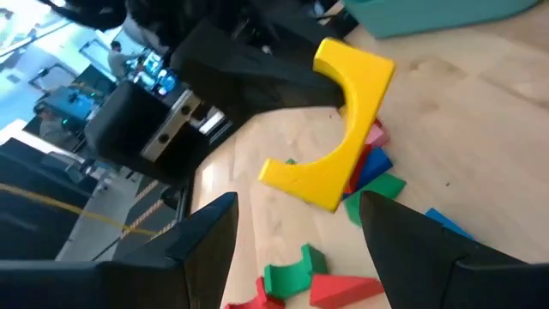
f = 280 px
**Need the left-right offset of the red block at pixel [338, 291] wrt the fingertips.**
Estimate: 0.041 m to the right.

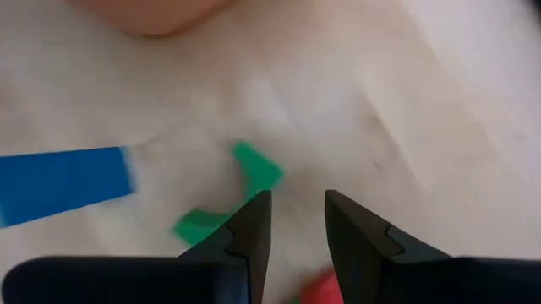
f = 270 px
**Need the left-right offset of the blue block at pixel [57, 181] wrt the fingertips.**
Estimate: 0.112 m to the left.

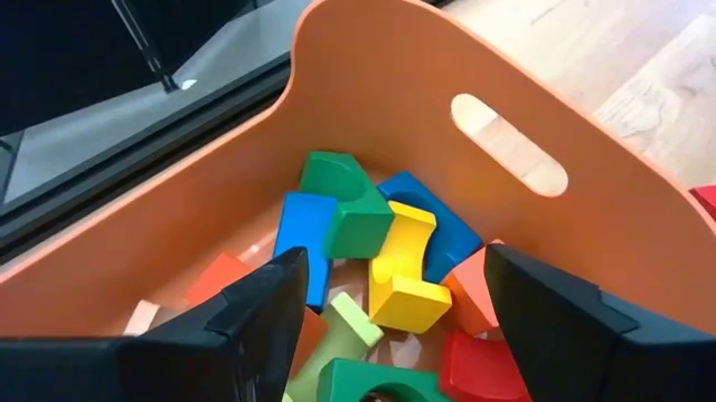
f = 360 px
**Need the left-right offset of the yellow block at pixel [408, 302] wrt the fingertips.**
Estimate: 0.011 m to the right.

